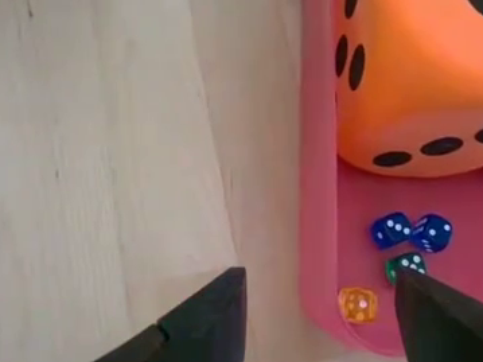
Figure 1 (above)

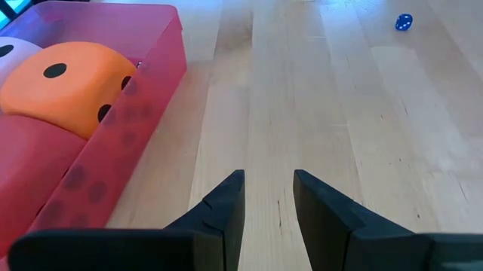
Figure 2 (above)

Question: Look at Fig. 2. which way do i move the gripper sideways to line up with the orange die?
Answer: Left.

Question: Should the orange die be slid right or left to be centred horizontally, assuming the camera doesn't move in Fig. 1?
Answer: Left.

